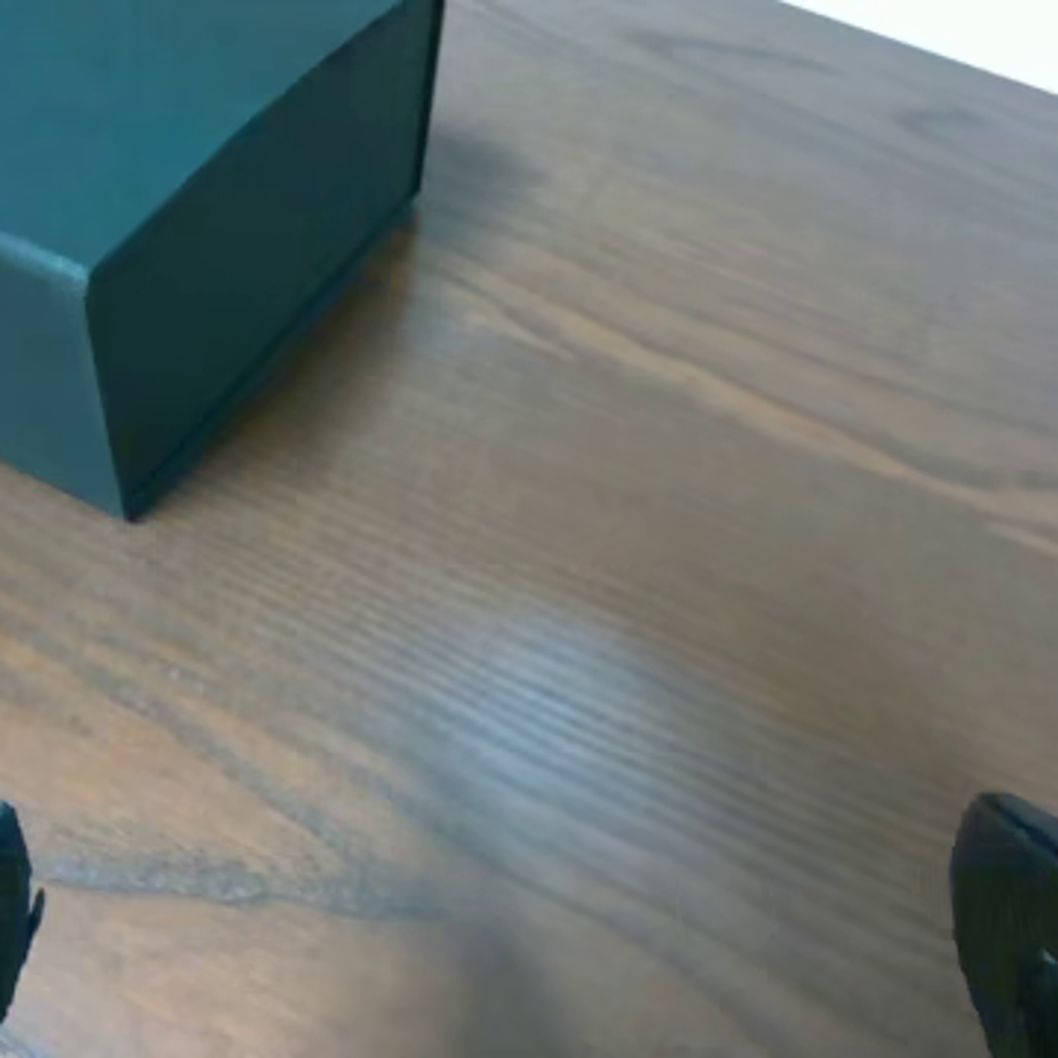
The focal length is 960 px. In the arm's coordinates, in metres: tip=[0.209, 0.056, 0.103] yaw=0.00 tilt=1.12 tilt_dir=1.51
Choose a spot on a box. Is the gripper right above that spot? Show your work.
Box: pixel (24, 204)
Spot straight below the gripper: below the picture
Offset right in the picture ≈ -0.092 m
Offset up in the picture ≈ 0.142 m
Picture right, in the arm's axes = (cos(yaw), sin(yaw)) = (cos(0.00), sin(0.00)) = (1.000, 0.000)
Picture up, in the arm's axes = (-sin(yaw), cos(yaw)) = (0.000, 1.000)
Move = offset right × picture right + offset up × picture up = -0.092 × (1.000, 0.000) + 0.142 × (0.000, 1.000) = (-0.092, 0.142) m
Target = tip + move = (0.209, 0.056) + (-0.092, 0.142) = (0.117, 0.198) m
Distance to move = √((-0.092)² + 0.142²) = 0.169 m
Lined up (within 0.02 m)? 0.169 ≥ 0.02, so no
